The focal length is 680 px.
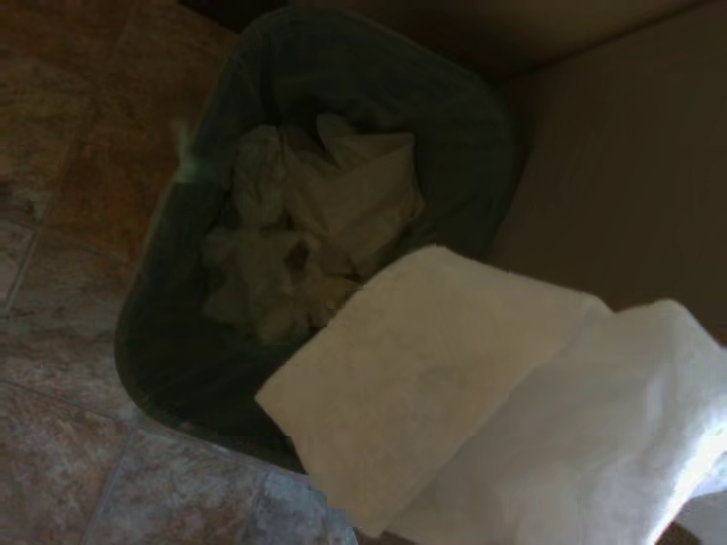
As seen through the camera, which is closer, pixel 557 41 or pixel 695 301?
pixel 695 301

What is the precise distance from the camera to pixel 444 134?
654 mm

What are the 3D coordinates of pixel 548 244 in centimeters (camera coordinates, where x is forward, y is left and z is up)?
(51.1, -13.1, 2.4)

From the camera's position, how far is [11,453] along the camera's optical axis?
3.011ft

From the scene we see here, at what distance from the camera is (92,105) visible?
34.78 inches

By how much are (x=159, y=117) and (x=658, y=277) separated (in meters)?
0.71

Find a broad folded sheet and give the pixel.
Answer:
(453, 386)

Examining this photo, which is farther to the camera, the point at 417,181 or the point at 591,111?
the point at 417,181

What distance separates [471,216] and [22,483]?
0.72 m

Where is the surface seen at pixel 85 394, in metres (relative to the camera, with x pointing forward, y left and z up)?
(0.926, 0.387, -0.159)

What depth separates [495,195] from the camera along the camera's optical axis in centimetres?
60.2

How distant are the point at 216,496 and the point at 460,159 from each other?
0.62 metres

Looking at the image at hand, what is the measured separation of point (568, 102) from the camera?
21.87 inches

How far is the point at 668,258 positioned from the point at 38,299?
0.80m

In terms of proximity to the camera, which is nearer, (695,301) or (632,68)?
(695,301)

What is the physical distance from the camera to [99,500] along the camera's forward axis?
0.95 m

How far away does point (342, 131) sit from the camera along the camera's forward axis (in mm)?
760

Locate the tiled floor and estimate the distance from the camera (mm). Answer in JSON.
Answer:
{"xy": [67, 136], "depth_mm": 882}

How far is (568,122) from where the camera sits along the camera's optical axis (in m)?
0.54
